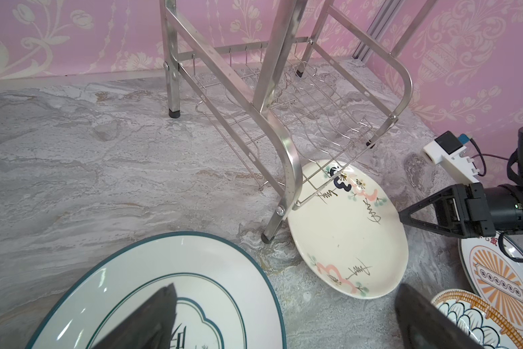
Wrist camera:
the cream floral plate at (347, 232) offset from the jaw tips along pointing direction ... 204 millimetres
gripper advance to level with the dish rack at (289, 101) ... 423 millimetres
the cream floral plate at (347, 232) left-right relation to gripper ... right
